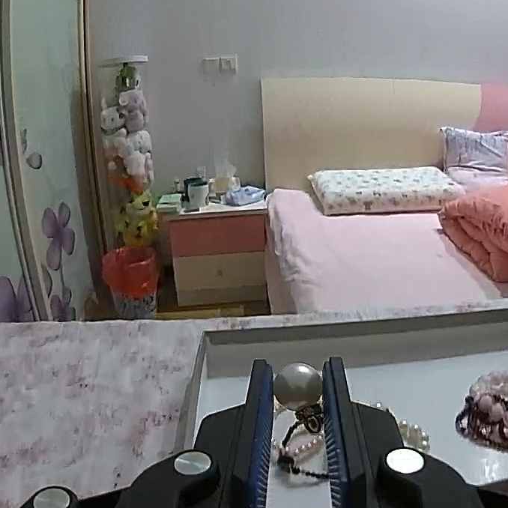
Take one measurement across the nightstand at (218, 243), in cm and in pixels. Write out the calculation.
True size ≈ 46.7 cm
Edge pixels: (215, 204), (223, 302)
Size in the image = √((223 - 215)² + (302 - 204)²) = 98 px
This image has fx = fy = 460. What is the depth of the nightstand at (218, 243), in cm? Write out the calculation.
Distance from the camera = focal length · true size / size in the image = 460 · 46.7 / 98 = 219.2 cm
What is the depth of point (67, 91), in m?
1.847
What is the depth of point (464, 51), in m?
2.268
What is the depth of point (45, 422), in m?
0.322
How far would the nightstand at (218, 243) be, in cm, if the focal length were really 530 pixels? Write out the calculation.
Distance from the camera = focal length · true size / size in the image = 530 · 46.7 / 98 = 252.6 cm
